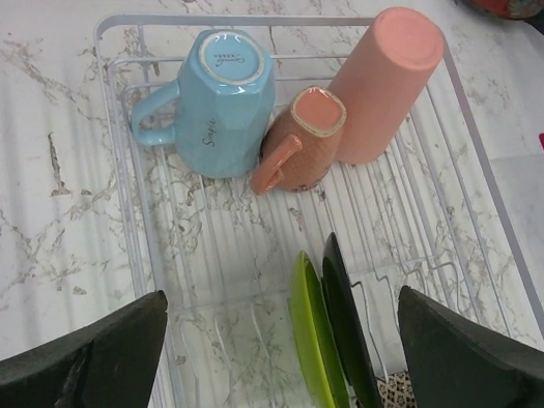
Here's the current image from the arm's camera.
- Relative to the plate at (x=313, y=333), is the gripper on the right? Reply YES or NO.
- NO
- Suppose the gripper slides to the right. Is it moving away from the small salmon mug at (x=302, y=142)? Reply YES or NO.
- NO
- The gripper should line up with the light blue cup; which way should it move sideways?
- Left
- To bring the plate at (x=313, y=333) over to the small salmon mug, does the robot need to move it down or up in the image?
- Up
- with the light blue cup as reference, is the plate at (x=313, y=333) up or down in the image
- Down
